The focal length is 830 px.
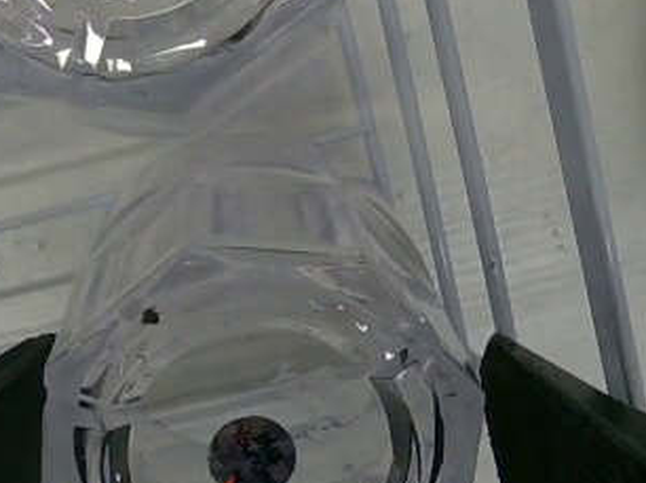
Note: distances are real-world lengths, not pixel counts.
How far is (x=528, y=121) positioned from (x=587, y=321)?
60 mm

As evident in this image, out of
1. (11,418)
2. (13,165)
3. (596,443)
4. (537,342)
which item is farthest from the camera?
(537,342)

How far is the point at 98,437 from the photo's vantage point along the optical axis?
0.115m

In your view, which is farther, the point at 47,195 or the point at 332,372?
the point at 47,195

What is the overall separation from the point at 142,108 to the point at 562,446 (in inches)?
2.78

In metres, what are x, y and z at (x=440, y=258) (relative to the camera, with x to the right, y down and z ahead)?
(0.032, 0.005, 0.231)

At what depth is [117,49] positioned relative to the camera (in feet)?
0.355

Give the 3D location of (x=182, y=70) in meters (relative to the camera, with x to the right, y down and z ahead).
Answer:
(-0.019, -0.023, 0.110)

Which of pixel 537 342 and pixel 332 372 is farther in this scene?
pixel 537 342

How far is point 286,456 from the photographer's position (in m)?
0.121

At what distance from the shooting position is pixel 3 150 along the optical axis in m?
0.215

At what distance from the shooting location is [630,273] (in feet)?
0.772

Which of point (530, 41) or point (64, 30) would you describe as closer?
point (64, 30)

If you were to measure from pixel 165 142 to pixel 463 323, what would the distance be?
0.315 feet

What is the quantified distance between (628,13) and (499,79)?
37 mm

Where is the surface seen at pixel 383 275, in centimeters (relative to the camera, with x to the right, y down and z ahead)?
(0.8, 0.5, 11.6)

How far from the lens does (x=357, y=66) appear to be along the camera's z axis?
0.714 ft

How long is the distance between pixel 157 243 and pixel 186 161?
10.6cm

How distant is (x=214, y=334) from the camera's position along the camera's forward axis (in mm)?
112

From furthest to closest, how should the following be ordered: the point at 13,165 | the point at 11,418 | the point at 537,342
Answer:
the point at 537,342
the point at 13,165
the point at 11,418

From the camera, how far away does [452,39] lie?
0.218m

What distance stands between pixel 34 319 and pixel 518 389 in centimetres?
14.7

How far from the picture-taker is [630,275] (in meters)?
0.235
